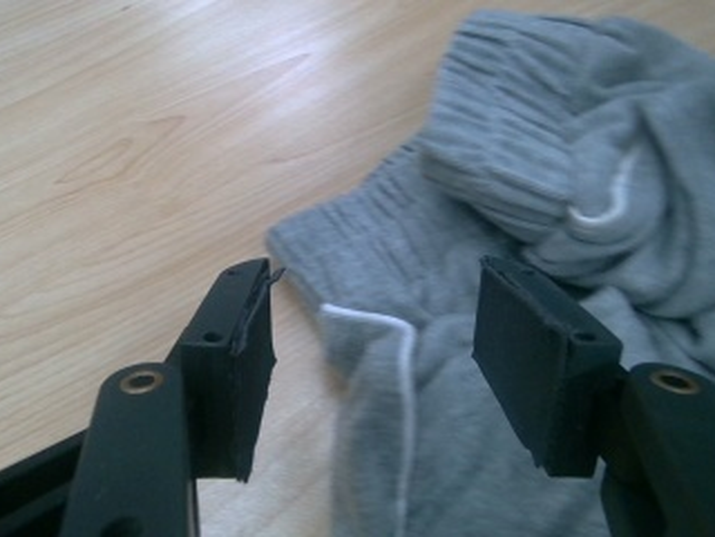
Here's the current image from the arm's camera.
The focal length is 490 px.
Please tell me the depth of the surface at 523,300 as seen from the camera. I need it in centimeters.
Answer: Roughly 8 cm from the viewpoint.
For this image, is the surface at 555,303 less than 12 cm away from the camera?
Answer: yes
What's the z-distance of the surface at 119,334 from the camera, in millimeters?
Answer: Maybe 160 mm.
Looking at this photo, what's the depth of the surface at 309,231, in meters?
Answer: 0.17 m, roughly.
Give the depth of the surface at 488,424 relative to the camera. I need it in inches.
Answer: That's 5 in.
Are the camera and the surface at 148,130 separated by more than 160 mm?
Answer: yes
